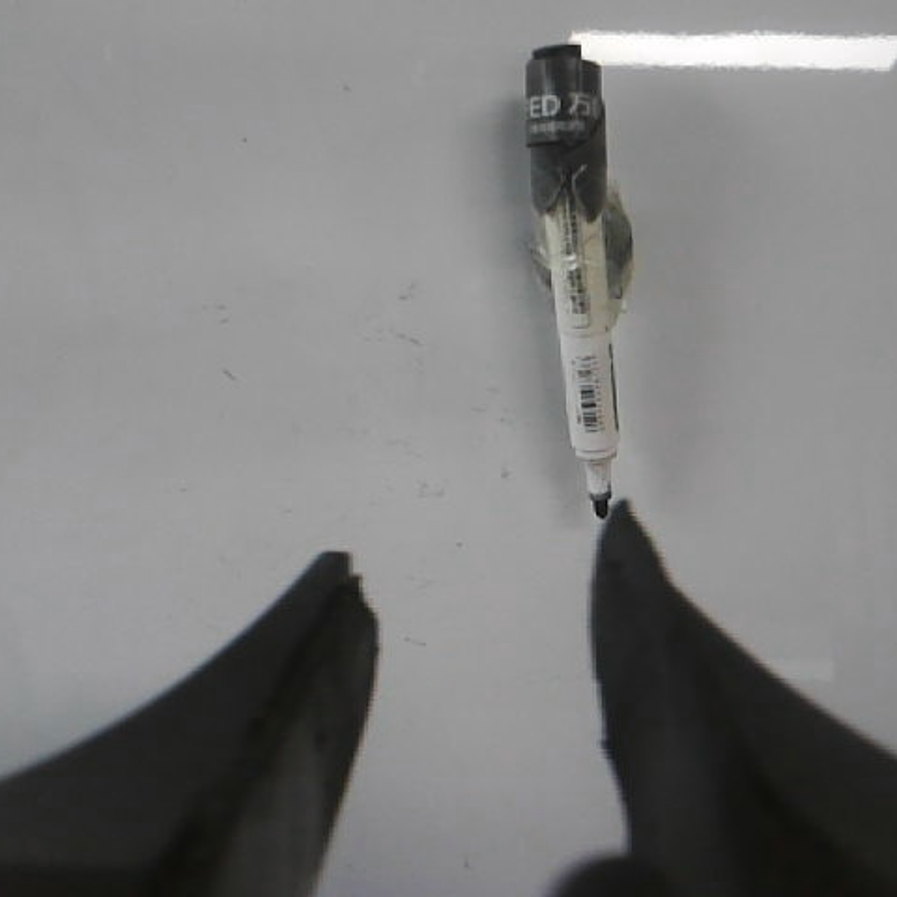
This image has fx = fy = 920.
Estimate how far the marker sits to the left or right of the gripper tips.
1.0 inches right.
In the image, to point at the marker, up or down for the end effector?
Up.
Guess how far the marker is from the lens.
Roughly 9.5 inches.
